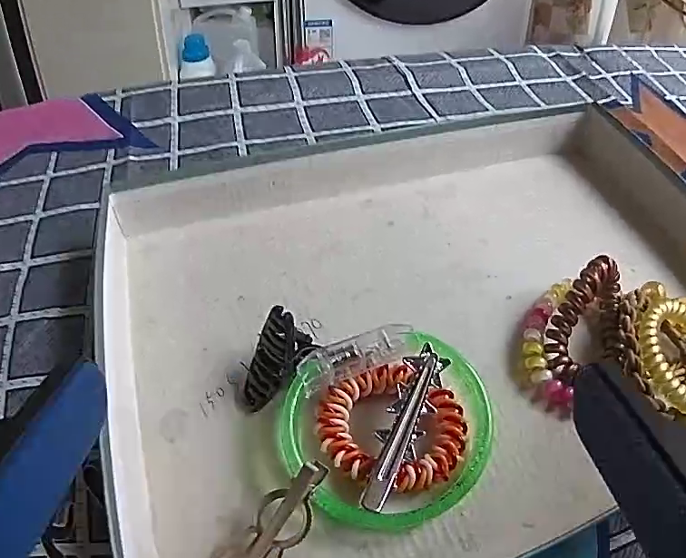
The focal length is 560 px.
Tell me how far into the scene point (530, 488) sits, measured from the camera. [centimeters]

~19.2 cm

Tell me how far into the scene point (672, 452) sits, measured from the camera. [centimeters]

~7.5 cm

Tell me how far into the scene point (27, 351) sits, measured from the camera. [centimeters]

~23.1 cm

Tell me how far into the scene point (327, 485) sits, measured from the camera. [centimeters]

~19.0 cm

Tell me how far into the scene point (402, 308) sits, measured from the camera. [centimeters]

~25.0 cm

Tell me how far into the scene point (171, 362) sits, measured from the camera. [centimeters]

~23.0 cm

